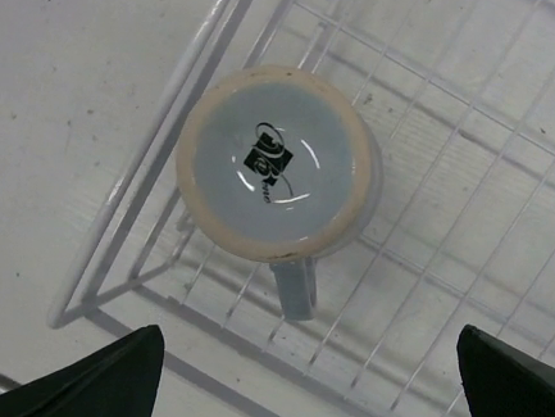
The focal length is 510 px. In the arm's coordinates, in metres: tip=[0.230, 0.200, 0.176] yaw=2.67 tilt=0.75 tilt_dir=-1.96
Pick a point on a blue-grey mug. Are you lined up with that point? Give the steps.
Blue-grey mug: at (281, 163)
Going straight down, the gripper lands at: (317, 278)
Error right in the picture ≈ -0.011 m
Error up in the picture ≈ 0.046 m
Picture right, in the arm's axes = (cos(yaw), sin(yaw)) = (cos(2.67), sin(2.67)) = (-0.891, 0.454)
Picture up, in the arm's axes = (-sin(yaw), cos(yaw)) = (-0.454, -0.891)
Move = error right * picture right + error up * picture up = -0.011 * (-0.891, 0.454) + 0.046 * (-0.454, -0.891) = (-0.011, -0.046) m
New position = tip + move = (0.230, 0.200) + (-0.011, -0.046) = (0.219, 0.154) m
Length of the move = sqrt((-0.011)^2 + (-0.046)^2) = 0.047 m
Lined up (within 0.02 m)? 0.047 >= 0.02, so no
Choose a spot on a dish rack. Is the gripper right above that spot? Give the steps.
Dish rack: at (526, 80)
Going straight down, the gripper lands at: (317, 278)
Error right in the picture ≈ 0.116 m
Error up in the picture ≈ 0.101 m
Picture right, in the arm's axes = (cos(yaw), sin(yaw)) = (cos(2.67), sin(2.67)) = (-0.891, 0.454)
Picture up, in the arm's axes = (-sin(yaw), cos(yaw)) = (-0.454, -0.891)
Move = error right * picture right + error up * picture up = 0.116 * (-0.891, 0.454) + 0.101 * (-0.454, -0.891) = (-0.149, -0.037) m
New position = tip + move = (0.230, 0.200) + (-0.149, -0.037) = (0.081, 0.163) m
Length of the move = sqrt((-0.149)^2 + (-0.037)^2) = 0.154 m
Lined up (within 0.02 m)? 0.154 >= 0.02, so no
